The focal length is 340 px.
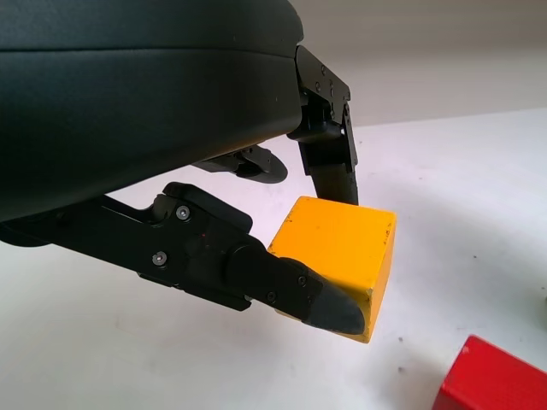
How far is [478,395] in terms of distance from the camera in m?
0.146

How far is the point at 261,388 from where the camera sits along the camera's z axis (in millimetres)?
218

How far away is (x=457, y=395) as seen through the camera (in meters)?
0.146
